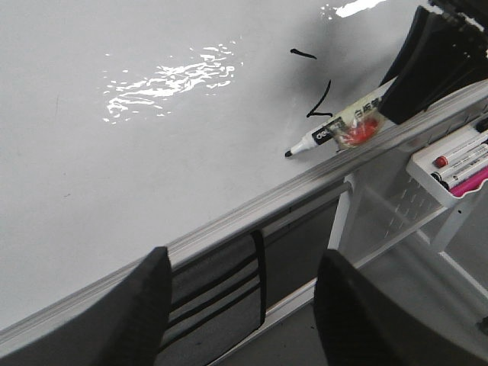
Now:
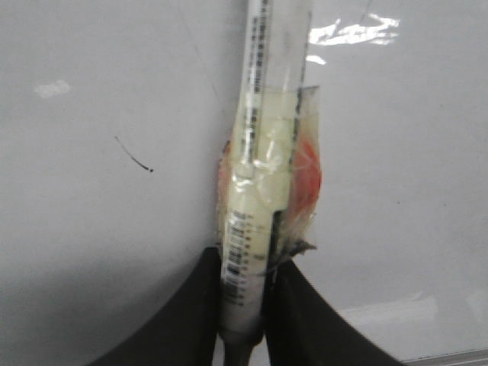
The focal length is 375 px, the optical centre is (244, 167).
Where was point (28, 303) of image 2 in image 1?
out of view
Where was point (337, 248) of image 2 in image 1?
[87, 206]
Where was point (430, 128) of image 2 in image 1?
[108, 140]
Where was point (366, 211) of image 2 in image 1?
[94, 184]
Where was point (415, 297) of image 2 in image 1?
[138, 219]
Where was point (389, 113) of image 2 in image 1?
[86, 138]
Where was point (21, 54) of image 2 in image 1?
out of view
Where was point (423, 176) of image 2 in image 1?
[115, 161]
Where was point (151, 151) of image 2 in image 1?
out of view
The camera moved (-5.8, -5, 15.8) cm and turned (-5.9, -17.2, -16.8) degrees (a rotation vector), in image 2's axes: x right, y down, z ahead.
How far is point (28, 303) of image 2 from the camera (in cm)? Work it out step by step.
In image 1: out of view, so can't triangulate
Depth: about 12.8 cm
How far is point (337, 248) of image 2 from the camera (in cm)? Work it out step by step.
In image 1: (87, 206)
Lens distortion: small
Without the rotation = (87, 206) rotated by (5.9, 17.2, 16.8) degrees = (208, 138)
Parallax in x = 208 - 337 = -129 px
Pixels from centre = 208 - 244 = -36 px
Depth = (focal length * move right - pixels from centre * move ahead) / parallax = (375 * (-5.8) - (-36) * 15.8) / (-129) = (-2175 - (-568.8)) / (-129) = -1606.2 / (-129) = 12.5 cm
